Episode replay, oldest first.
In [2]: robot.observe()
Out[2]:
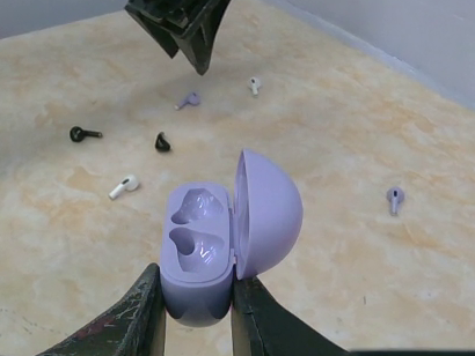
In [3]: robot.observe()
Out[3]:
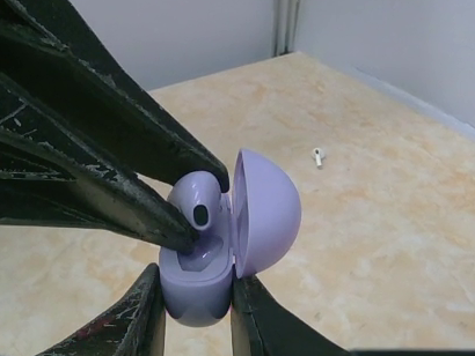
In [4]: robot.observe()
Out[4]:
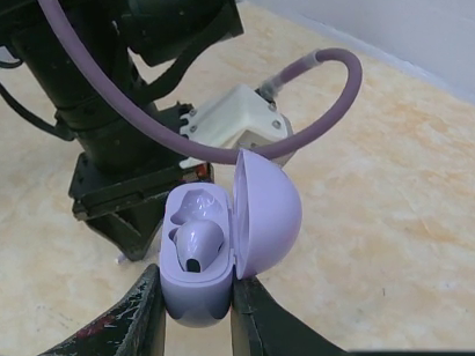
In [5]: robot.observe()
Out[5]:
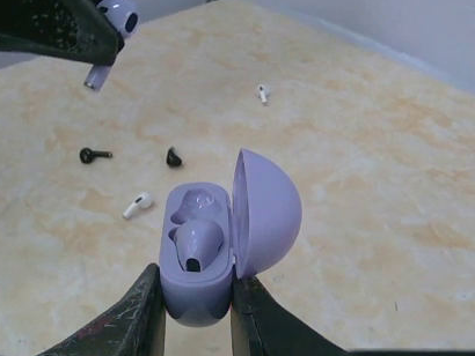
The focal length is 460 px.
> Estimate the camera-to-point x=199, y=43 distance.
69.1 cm
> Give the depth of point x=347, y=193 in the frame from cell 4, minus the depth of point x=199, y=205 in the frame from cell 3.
35.1 cm
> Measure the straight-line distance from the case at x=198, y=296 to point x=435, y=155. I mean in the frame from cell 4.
47.4 cm
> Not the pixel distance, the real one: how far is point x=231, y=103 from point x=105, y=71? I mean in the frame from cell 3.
59.5 cm
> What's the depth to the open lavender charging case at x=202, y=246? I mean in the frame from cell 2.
13.1 cm
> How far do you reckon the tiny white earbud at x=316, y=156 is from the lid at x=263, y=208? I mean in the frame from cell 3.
46.7 cm
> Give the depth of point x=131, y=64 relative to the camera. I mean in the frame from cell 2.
60.5 cm
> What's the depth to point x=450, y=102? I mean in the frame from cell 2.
60.7 cm
